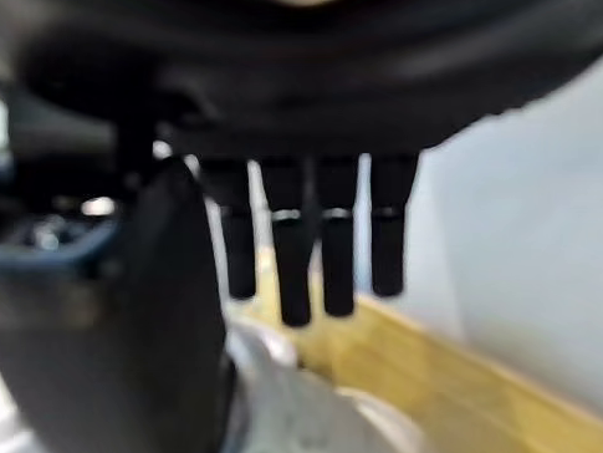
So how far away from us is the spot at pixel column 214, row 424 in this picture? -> 9 cm
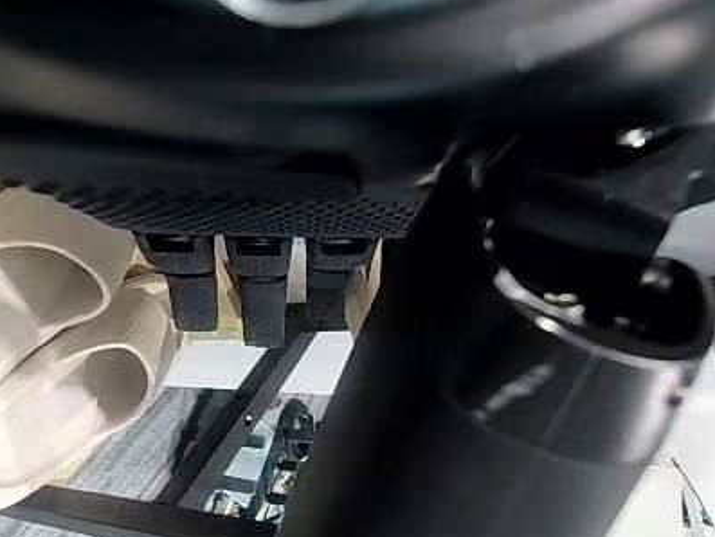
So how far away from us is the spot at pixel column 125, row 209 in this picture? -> 7 cm
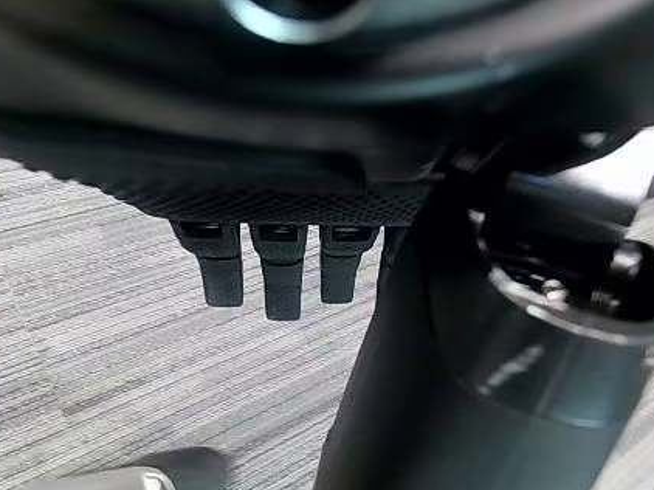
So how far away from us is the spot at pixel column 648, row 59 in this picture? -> 5 cm
